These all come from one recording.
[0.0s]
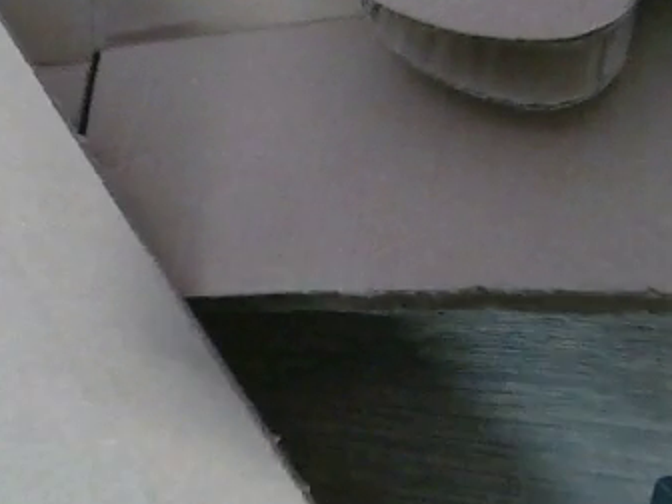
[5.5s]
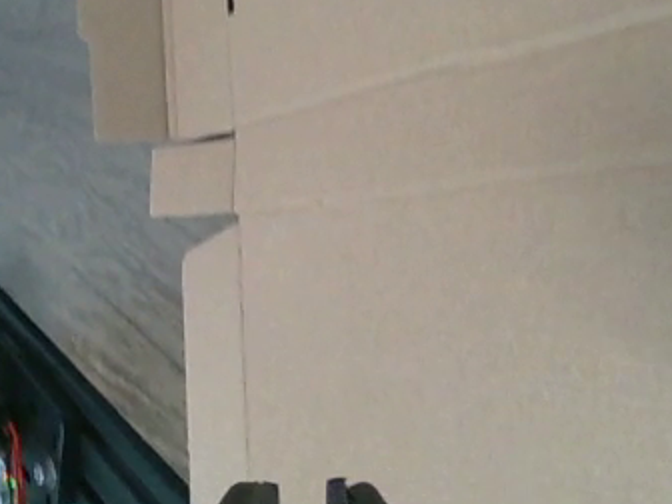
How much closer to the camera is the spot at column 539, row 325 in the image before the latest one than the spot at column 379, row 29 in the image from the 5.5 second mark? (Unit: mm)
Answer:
78 mm
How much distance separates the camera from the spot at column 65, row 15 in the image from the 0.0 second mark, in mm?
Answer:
163 mm
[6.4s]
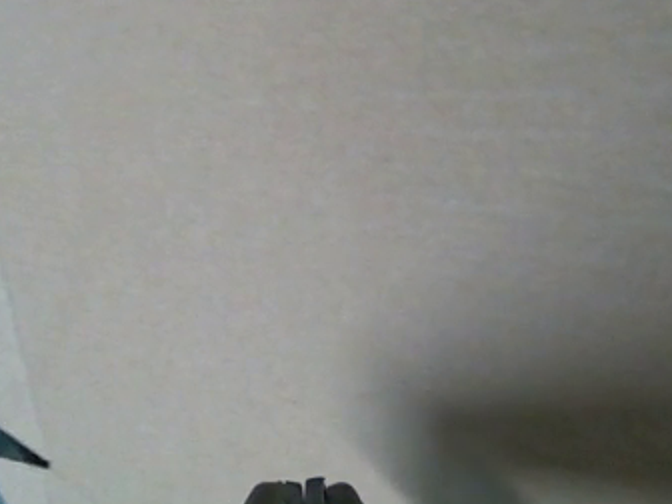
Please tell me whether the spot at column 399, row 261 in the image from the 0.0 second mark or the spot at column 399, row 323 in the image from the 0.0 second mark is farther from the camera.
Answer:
the spot at column 399, row 323 in the image from the 0.0 second mark
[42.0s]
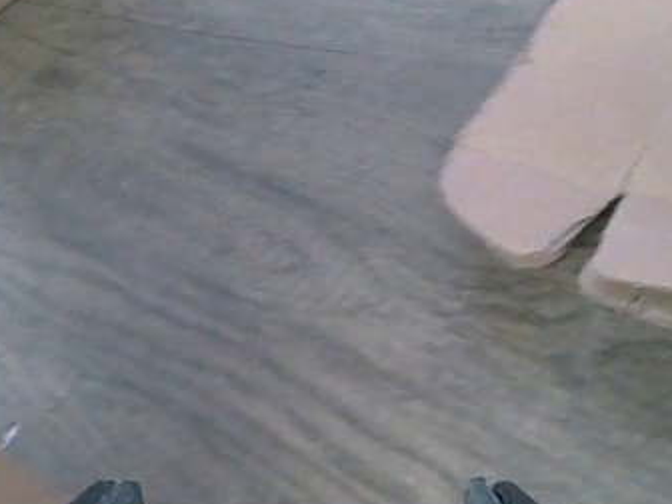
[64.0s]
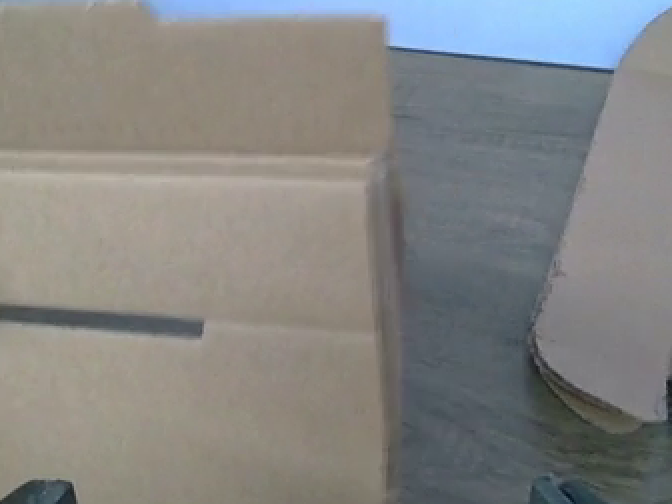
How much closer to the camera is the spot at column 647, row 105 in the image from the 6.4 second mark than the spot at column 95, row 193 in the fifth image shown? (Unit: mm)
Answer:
84 mm
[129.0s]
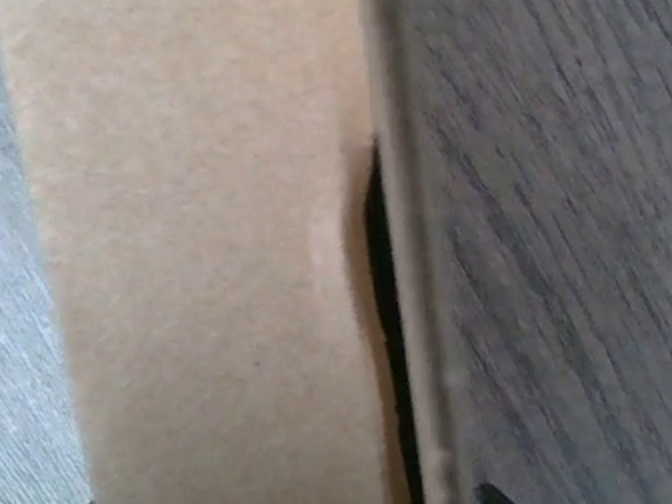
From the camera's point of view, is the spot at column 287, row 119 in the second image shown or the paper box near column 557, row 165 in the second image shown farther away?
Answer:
the spot at column 287, row 119 in the second image shown
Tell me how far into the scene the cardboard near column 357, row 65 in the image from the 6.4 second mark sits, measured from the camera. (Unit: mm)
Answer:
92 mm
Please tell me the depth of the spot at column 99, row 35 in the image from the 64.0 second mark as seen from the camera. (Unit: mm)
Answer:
134 mm
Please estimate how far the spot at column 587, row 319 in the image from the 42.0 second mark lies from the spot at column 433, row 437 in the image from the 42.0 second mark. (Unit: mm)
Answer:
59 mm
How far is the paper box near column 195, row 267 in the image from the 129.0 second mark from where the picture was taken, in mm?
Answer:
70 mm
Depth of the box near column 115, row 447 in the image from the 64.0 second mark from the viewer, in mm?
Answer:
173 mm
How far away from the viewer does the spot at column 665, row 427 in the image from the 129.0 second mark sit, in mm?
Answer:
213 mm
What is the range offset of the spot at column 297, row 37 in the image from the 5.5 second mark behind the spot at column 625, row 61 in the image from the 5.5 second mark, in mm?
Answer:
83 mm
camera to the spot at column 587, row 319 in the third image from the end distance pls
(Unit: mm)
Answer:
241 mm
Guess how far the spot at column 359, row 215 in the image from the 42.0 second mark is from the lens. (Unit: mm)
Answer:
297 mm
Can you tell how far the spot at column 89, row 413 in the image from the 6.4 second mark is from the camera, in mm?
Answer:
182 mm
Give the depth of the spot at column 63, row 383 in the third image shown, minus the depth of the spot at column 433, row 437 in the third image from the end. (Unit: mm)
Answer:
-47 mm
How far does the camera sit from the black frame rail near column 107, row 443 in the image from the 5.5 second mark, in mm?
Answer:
358 mm
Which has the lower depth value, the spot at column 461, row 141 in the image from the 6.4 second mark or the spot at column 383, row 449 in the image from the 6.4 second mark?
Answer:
the spot at column 461, row 141 in the image from the 6.4 second mark
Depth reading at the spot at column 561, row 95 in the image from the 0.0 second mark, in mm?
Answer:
109 mm
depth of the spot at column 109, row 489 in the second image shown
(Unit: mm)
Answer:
358 mm
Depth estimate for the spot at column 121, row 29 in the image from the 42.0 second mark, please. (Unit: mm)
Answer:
443 mm
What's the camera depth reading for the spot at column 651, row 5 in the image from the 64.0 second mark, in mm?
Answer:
545 mm
